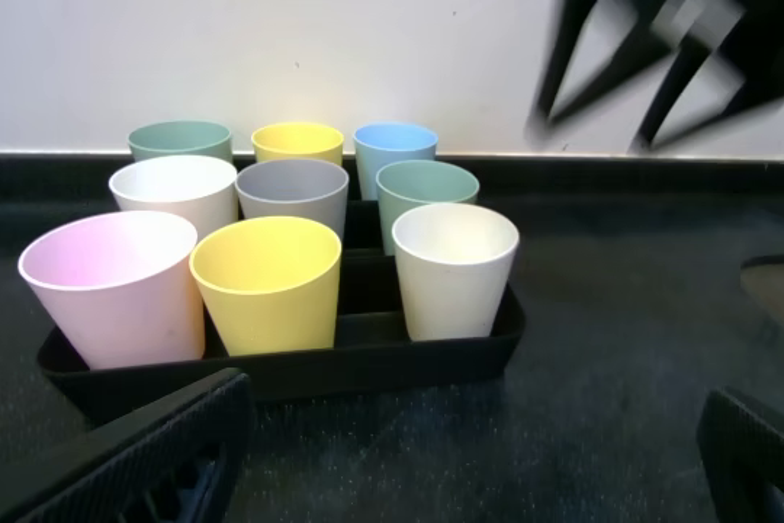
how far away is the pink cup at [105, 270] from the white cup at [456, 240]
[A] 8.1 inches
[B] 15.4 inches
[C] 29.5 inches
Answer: A
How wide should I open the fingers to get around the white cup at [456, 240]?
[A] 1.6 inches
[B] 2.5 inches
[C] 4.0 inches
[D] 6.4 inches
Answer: B
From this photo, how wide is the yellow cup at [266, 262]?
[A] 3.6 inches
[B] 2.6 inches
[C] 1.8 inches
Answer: B
